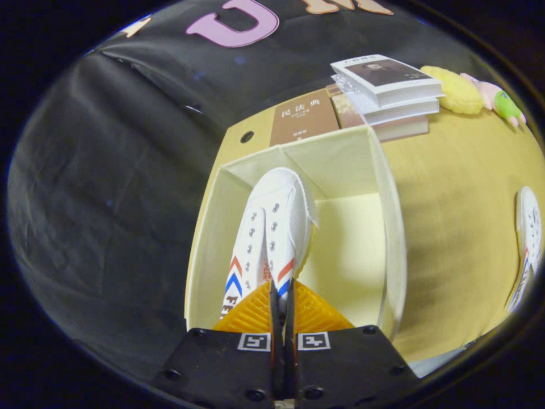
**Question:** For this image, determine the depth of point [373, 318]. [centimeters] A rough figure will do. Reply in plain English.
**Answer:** Point [373, 318] appears at a camera distance of 18 cm.

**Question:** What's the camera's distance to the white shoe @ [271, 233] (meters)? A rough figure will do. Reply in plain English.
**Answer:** The camera is separated from the white shoe @ [271, 233] by 0.15 m.

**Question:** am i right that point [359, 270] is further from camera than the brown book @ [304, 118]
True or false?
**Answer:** False.

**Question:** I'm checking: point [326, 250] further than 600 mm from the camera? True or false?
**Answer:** False.

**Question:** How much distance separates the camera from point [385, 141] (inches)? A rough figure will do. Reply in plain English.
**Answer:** From where the picture was taken, point [385, 141] is about 12 in away.

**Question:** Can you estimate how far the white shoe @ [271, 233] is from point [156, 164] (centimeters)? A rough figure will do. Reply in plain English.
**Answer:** The real-world distance between point [156, 164] and the white shoe @ [271, 233] is approximately 68 cm.

